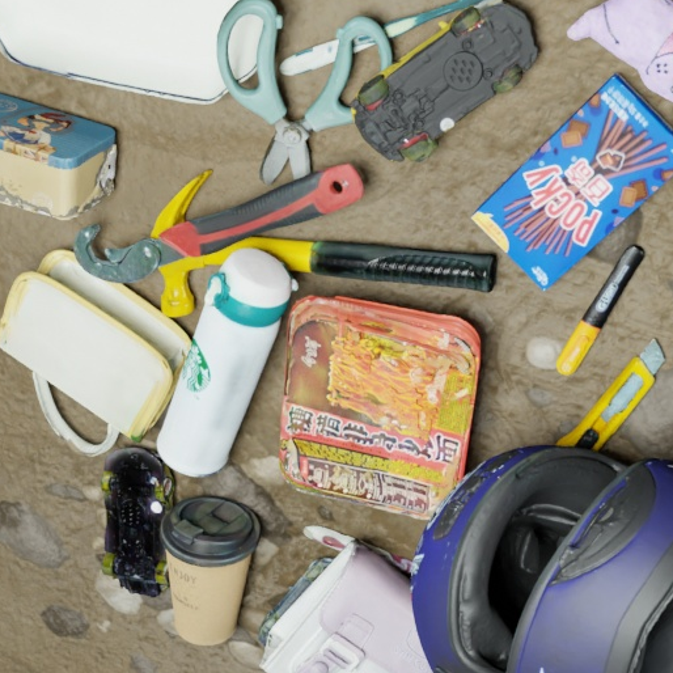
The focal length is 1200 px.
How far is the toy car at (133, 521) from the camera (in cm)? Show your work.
Edges: (138, 445), (138, 594)
Physical span across the line of sight ≈ 14.4 cm
Span in pixels = 594 - 445 = 149 px
Distance from the camera = focal length · physical span / span in pixels = 1200 · 14.4 / 149 = 116.0 cm
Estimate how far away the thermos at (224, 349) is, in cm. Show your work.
Edges: (265, 251), (180, 474)
Physical span across the line of sight ≈ 20.4 cm
Span in pixels = √((265 - 180)² + (474 - 251)²) = 239 px
Distance from the camera = focal length · physical span / span in pixels = 1200 · 20.4 / 239 = 102.4 cm
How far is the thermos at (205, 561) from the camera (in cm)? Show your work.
Edges: (221, 497), (183, 640)
Physical span across the line of sight ≈ 14.1 cm
Span in pixels = √((221 - 183)² + (640 - 497)²) = 148 px
Distance from the camera = focal length · physical span / span in pixels = 1200 · 14.1 / 148 = 114.3 cm
